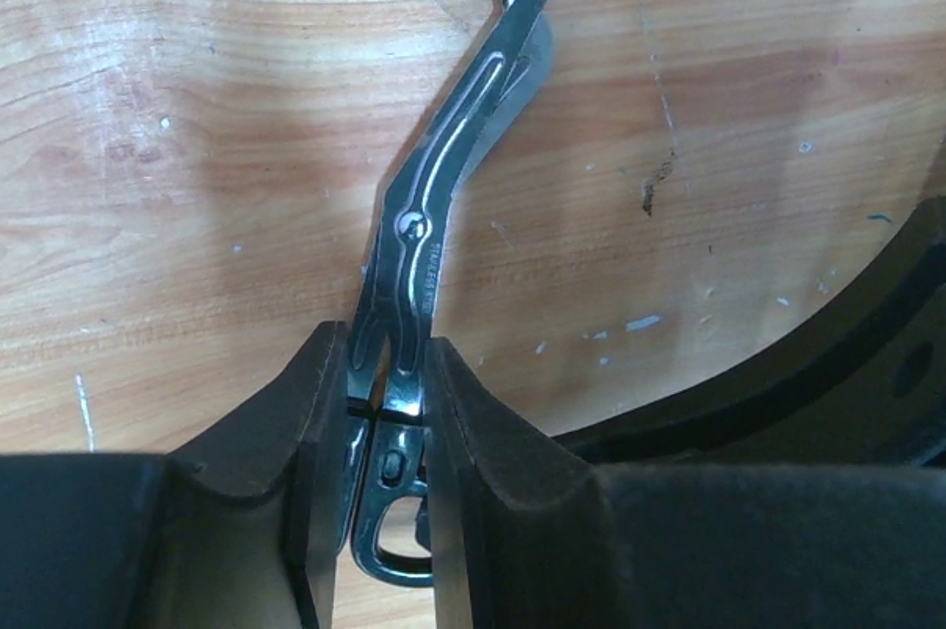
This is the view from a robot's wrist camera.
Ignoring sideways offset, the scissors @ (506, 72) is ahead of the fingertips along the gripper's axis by 3cm.
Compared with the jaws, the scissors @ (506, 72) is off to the right.
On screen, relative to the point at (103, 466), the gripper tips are higher.
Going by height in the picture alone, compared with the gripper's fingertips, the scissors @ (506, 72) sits higher.
